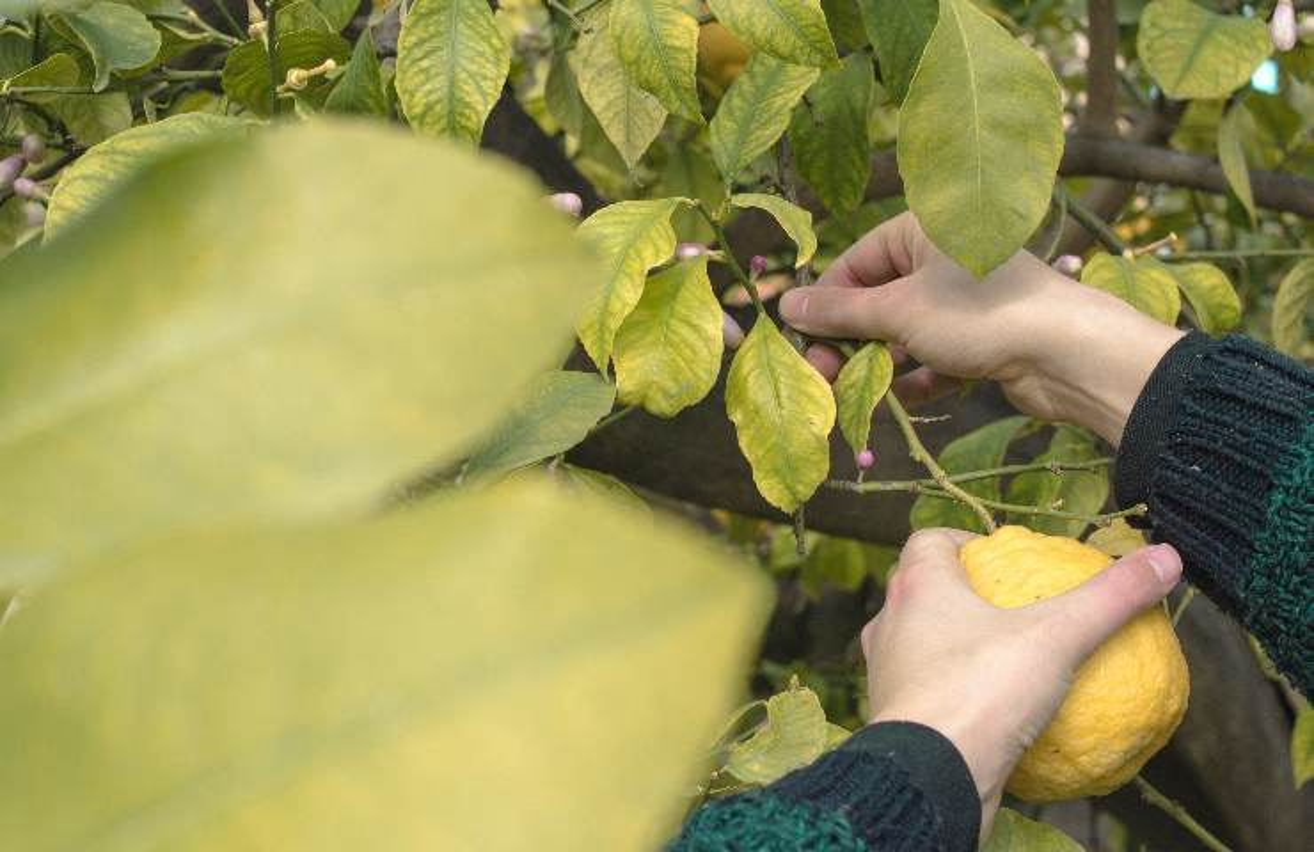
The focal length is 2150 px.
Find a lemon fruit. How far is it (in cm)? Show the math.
Location: (1101, 687)
Opposite edges: (1023, 528), (1130, 780)
Size in the image = sqrt((1130 - 1023)^2 + (780 - 528)^2) = 274 px
Actual size ≈ 11.6 cm
Depth = focal length * actual size / size in the image = 2150 * 11.6 / 274 = 91.0 cm
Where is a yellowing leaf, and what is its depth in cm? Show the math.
Location: (130, 160)
Opposite edges: (47, 212), (244, 119)
Size in the image = sqrt((244 - 47)^2 + (212 - 119)^2) = 218 px
Actual size ≈ 9.0 cm
Depth = focal length * actual size / size in the image = 2150 * 9.0 / 218 = 88.8 cm
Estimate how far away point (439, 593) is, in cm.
42.5
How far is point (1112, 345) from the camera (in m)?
1.049
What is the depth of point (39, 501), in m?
0.440
